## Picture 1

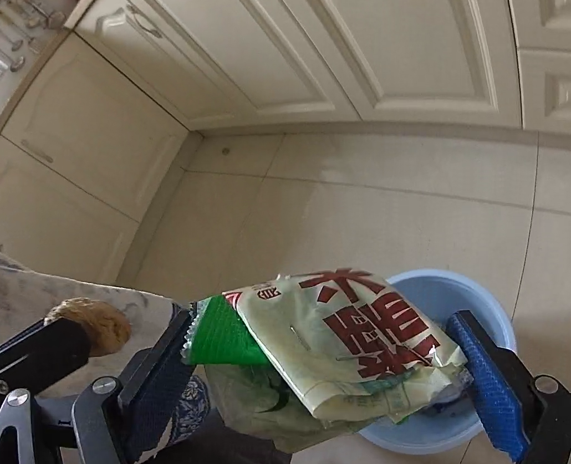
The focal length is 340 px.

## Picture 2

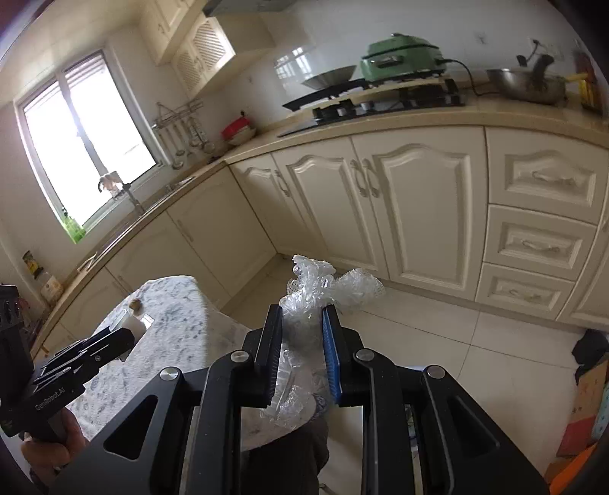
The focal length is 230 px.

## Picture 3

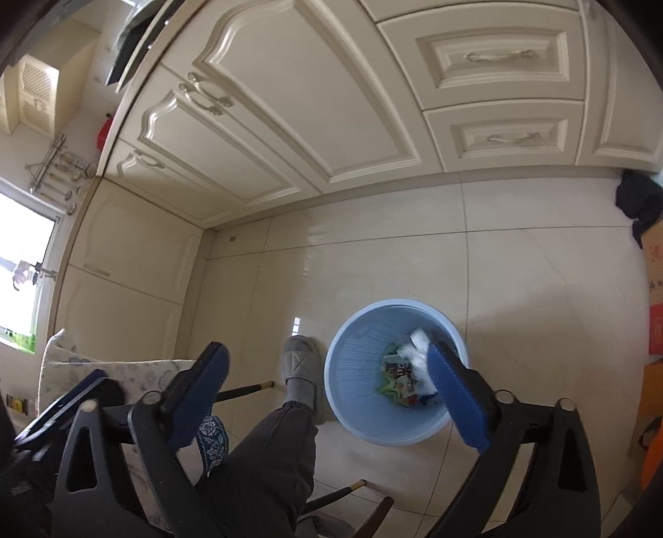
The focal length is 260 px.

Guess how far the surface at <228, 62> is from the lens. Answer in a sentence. The depth is 0.363 m.
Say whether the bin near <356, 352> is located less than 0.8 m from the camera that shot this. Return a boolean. True
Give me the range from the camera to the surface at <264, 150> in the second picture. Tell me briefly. Roughly 0.935 m from the viewpoint.
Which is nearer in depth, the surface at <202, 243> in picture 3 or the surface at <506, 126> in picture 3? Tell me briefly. Looks like the surface at <506, 126> in picture 3.
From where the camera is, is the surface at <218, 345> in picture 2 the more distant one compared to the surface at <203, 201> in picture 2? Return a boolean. False
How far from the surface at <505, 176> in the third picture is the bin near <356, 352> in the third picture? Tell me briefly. 0.645 m or so.
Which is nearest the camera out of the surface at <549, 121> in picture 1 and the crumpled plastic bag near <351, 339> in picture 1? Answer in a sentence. The nearer one is the crumpled plastic bag near <351, 339> in picture 1.
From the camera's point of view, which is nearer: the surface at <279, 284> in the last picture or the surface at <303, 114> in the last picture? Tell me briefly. Should be the surface at <303, 114> in the last picture.
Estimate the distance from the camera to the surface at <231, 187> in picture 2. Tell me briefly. Maybe 1.250 m.
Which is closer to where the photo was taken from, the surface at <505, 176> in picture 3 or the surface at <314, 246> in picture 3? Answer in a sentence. That would be the surface at <505, 176> in picture 3.
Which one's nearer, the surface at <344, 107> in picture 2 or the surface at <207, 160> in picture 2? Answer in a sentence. It looks like the surface at <344, 107> in picture 2 is nearer.
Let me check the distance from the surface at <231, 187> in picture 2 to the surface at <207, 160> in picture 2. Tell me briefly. 0.597 m
